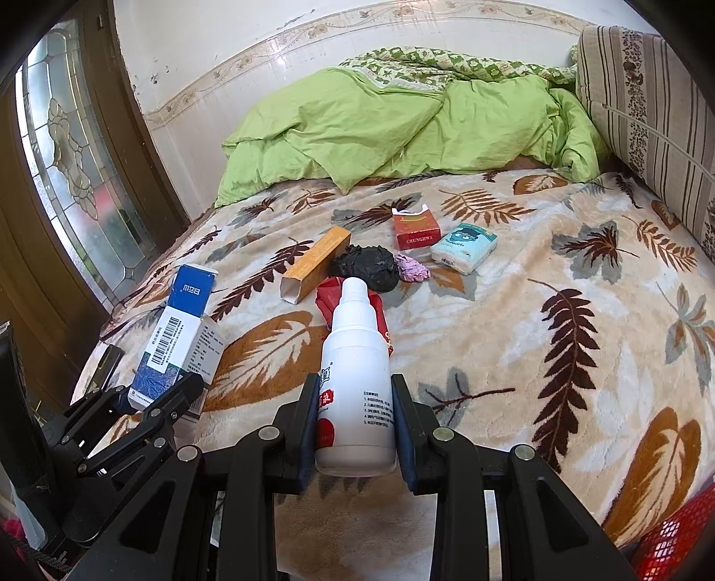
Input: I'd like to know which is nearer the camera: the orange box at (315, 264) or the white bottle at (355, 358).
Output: The white bottle.
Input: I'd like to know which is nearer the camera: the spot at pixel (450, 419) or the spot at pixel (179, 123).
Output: The spot at pixel (450, 419).
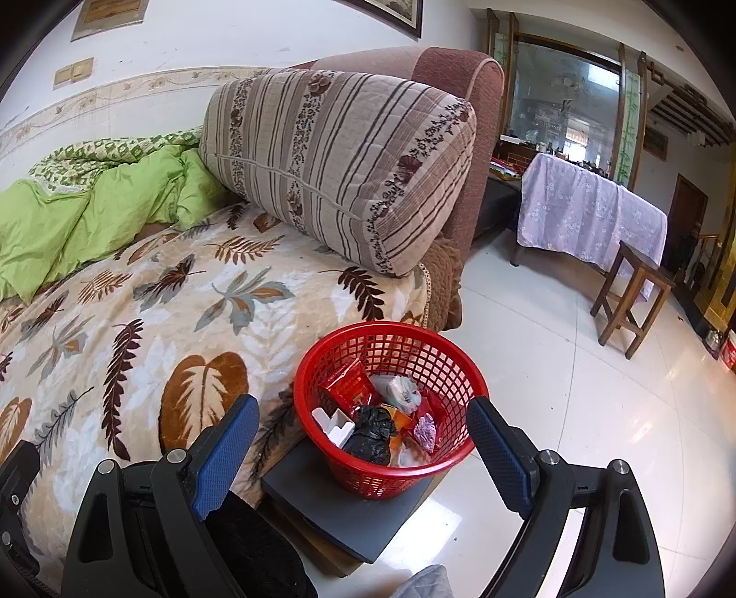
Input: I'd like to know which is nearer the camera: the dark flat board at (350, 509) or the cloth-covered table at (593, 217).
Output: The dark flat board.
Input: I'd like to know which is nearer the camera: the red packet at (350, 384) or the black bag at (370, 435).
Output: The black bag.
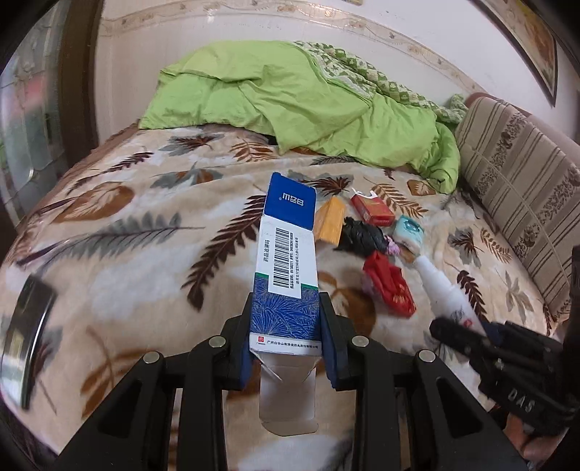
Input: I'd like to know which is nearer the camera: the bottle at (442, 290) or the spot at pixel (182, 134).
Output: The bottle at (442, 290).
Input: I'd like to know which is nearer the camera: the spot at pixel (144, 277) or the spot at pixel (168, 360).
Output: The spot at pixel (168, 360).
